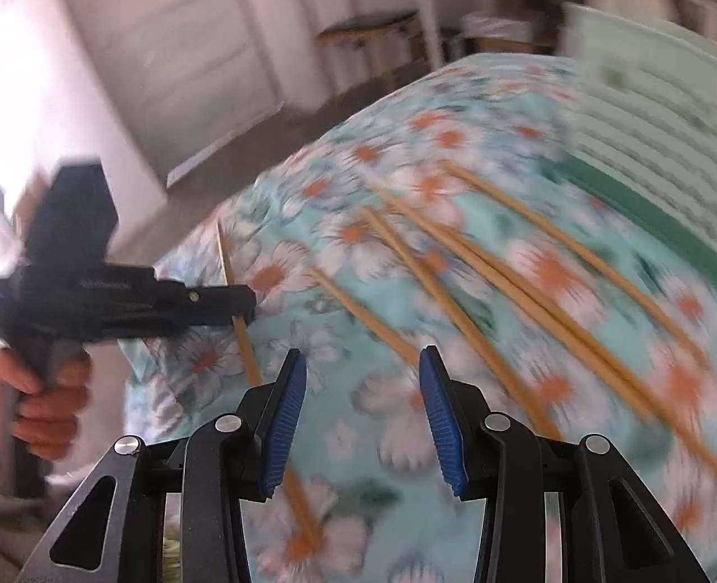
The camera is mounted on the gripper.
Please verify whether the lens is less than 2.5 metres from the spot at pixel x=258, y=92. yes
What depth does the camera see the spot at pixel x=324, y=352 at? It's 0.183 metres away.
